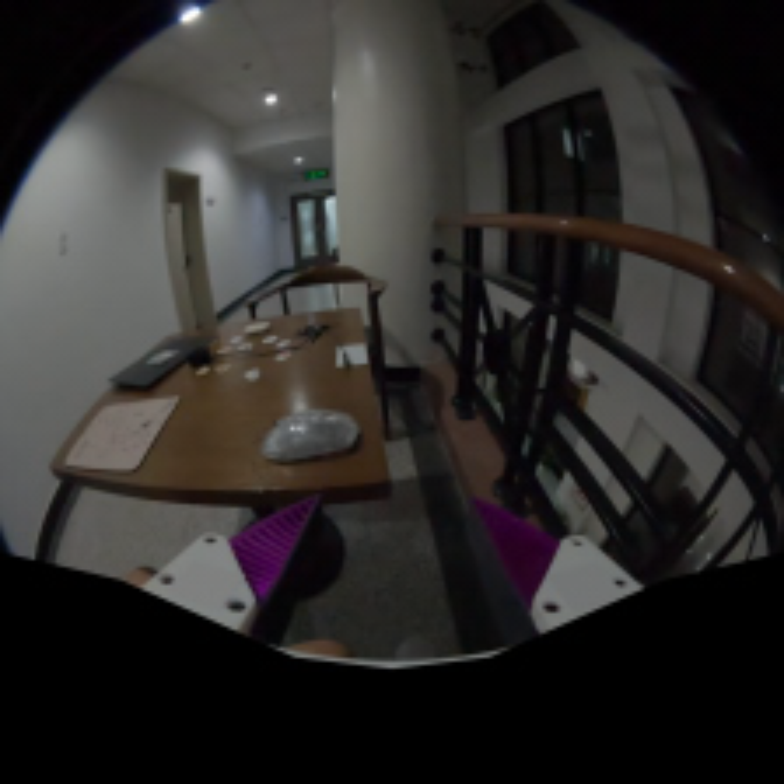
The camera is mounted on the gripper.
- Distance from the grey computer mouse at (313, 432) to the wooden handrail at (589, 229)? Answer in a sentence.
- My estimate is 0.543 meters.
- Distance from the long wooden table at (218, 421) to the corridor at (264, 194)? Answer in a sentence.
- My estimate is 6.475 meters.
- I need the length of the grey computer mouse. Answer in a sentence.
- I'd put the grey computer mouse at 0.123 meters.
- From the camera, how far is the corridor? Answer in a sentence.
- The corridor sits about 4.884 meters away.
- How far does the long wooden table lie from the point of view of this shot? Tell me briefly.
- About 0.427 meters.
